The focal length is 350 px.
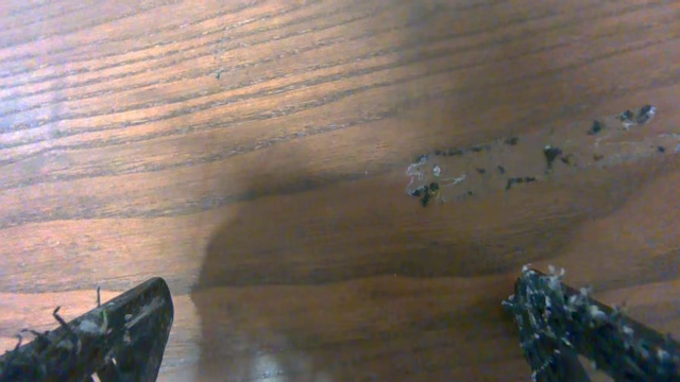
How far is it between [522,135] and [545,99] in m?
0.014

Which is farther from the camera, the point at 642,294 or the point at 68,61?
the point at 68,61

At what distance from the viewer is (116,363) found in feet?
0.249

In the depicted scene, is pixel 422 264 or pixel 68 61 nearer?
pixel 422 264

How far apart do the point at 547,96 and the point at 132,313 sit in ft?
0.428

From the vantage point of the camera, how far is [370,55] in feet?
0.393

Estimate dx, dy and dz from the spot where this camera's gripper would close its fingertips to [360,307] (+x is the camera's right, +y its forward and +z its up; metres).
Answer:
(0.007, 0.009, -0.001)

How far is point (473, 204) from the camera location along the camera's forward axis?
0.344 feet

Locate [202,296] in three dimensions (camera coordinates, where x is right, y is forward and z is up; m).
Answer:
(-0.044, 0.111, -0.035)

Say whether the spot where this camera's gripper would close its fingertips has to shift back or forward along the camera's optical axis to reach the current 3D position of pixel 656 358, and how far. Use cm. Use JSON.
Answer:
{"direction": "back", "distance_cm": 3.9}

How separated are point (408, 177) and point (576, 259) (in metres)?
0.053

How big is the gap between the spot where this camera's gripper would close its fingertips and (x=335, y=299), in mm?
10

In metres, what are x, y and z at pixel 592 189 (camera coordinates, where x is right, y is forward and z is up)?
(0.076, 0.101, 0.000)

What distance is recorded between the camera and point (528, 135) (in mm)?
107

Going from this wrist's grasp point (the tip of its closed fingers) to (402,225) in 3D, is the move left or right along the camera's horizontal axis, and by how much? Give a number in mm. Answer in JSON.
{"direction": "right", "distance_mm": 20}

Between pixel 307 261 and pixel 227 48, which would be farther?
pixel 227 48

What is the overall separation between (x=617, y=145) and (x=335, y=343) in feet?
0.339

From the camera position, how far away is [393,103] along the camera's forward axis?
11.5cm

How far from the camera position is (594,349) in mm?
66

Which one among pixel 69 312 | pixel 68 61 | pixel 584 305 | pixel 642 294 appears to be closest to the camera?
pixel 584 305

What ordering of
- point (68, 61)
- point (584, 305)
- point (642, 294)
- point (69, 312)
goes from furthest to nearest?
point (68, 61), point (69, 312), point (642, 294), point (584, 305)

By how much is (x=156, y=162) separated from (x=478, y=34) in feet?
0.396

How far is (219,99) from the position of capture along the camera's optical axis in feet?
0.410

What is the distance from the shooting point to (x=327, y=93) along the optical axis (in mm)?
119

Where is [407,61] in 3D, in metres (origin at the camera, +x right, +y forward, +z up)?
(0.024, 0.117, 0.044)

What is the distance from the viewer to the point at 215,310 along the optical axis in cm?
11.0

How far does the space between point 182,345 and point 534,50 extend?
0.149 m
